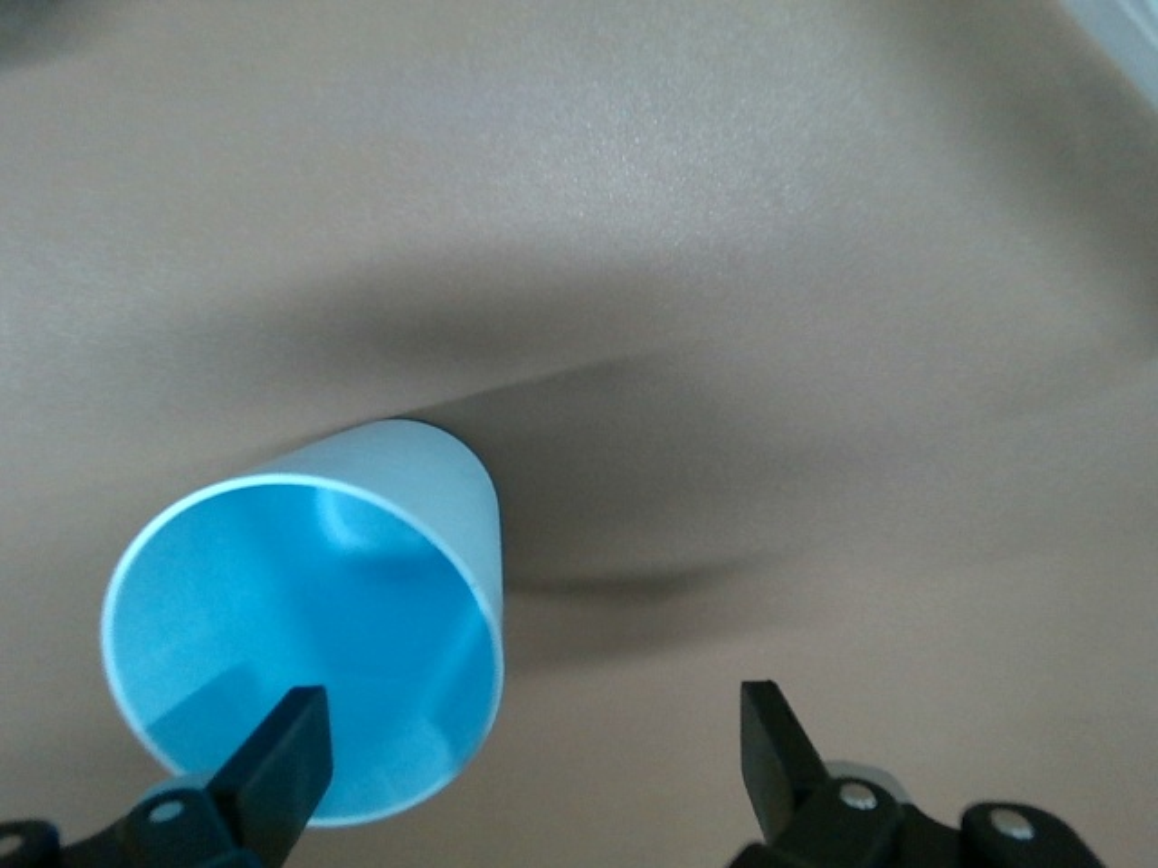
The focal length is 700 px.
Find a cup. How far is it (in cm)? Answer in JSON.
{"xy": [339, 568], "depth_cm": 21.1}
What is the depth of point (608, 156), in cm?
18.6
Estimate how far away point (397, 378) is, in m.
0.20
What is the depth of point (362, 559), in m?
0.22
